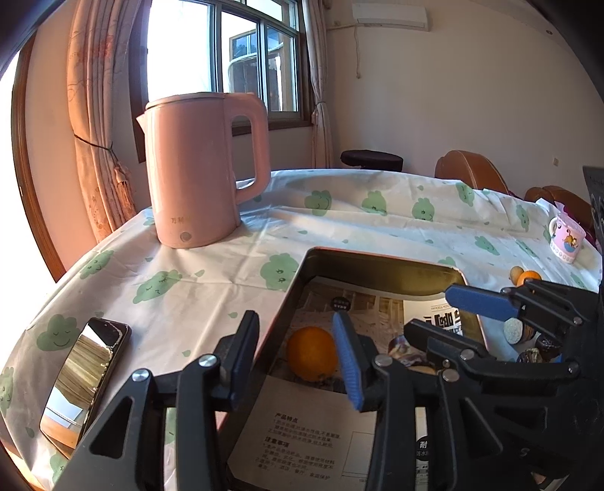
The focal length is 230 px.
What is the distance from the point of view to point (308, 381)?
0.147m

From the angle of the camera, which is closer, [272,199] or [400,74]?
[272,199]

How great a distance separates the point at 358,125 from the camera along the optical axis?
215.1cm

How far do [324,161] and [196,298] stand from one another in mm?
2277

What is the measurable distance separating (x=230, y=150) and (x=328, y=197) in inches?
6.91

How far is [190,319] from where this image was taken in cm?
19.8

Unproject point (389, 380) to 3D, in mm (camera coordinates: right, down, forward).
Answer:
(32, 41, 66)

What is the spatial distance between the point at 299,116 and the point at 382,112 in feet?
2.933

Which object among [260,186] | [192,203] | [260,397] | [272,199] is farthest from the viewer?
[272,199]

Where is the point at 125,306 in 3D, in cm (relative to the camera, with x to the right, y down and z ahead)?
(-19.6, 5.5, 20.8)

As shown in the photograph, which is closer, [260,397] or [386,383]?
[386,383]

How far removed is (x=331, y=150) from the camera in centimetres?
220.4

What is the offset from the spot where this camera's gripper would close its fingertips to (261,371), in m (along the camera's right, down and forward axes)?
(-0.022, 0.039, 0.007)

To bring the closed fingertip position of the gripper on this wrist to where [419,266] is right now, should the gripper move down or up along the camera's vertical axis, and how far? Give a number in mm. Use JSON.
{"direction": "up", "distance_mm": 28}

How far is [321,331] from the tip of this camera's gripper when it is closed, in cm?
3.1

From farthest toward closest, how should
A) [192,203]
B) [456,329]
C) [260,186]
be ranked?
[260,186]
[192,203]
[456,329]

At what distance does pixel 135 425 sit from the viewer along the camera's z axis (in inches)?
1.58

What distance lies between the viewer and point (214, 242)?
1.048 feet

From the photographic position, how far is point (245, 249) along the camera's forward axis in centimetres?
29.7

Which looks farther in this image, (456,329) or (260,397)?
(456,329)

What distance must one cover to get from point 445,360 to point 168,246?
1.155ft

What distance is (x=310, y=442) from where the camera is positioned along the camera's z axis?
109 millimetres

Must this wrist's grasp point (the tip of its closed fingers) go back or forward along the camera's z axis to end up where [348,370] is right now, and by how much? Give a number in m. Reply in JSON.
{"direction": "back", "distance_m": 0.049}

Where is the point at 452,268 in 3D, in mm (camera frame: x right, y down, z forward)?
(143, 9, 176)

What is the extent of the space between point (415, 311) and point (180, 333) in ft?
0.721

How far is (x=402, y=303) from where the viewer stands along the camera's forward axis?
0.205 metres

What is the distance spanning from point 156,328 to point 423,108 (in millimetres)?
2654
